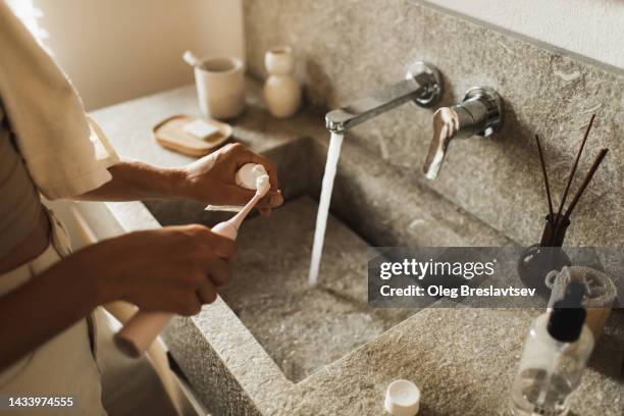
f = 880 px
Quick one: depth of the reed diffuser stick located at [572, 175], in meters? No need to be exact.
1.01 meters
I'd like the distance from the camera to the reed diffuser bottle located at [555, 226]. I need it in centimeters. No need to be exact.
101 centimeters
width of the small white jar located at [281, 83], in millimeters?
51 millimeters
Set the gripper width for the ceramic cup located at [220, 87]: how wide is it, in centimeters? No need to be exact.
7 centimeters
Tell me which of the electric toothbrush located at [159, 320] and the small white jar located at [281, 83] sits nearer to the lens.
the electric toothbrush
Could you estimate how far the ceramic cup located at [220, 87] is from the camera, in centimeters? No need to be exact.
133 centimeters
